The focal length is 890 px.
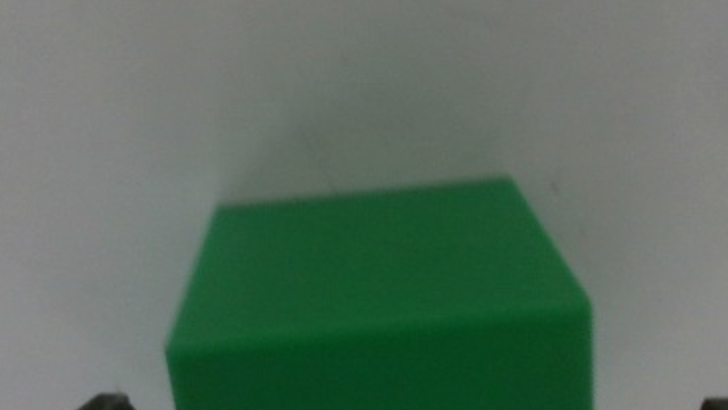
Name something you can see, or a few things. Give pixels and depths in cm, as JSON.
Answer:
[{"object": "green cube", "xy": [380, 385], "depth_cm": 10.3}]

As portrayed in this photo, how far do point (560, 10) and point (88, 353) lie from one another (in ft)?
0.321

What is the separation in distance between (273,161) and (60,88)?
35 millimetres

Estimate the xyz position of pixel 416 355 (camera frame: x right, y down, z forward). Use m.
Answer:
(0.006, 0.017, 0.102)

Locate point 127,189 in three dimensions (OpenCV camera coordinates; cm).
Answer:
(-3.9, -0.3, 14.7)

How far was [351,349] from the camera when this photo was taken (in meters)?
0.101

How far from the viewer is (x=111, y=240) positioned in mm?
150

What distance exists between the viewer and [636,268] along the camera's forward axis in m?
0.153

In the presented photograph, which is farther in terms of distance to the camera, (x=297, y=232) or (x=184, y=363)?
(x=297, y=232)

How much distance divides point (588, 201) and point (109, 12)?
3.25 inches

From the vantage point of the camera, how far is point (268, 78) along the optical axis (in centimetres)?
14.3

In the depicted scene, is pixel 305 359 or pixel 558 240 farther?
pixel 558 240

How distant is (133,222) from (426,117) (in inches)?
2.03

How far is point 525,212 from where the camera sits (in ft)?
0.454

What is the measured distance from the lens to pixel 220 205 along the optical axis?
14.9 centimetres

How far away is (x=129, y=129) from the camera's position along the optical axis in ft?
0.474

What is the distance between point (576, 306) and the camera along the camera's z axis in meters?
0.105

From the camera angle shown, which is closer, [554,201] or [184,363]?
[184,363]
